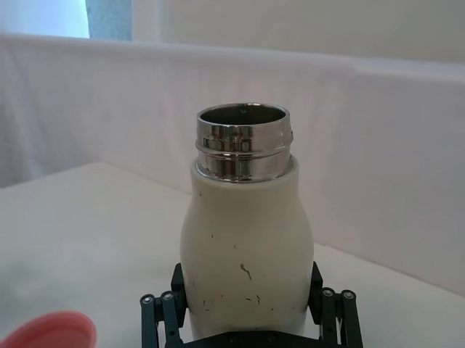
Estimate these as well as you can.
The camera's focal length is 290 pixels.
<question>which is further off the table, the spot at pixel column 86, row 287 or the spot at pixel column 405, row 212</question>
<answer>spot at pixel column 405, row 212</answer>
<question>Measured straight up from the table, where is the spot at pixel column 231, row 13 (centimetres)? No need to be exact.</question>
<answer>36</answer>
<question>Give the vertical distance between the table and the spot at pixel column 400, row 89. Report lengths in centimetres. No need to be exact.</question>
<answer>26</answer>
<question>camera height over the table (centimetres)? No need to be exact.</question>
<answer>29</answer>
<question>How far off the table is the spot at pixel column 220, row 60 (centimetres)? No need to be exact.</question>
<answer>28</answer>
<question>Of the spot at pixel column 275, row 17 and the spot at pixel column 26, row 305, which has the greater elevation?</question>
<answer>spot at pixel column 275, row 17</answer>
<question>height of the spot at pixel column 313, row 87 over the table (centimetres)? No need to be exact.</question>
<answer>25</answer>
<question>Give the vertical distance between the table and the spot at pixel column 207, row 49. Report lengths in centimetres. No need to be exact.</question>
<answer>29</answer>
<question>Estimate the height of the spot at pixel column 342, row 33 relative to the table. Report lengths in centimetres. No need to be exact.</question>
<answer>33</answer>
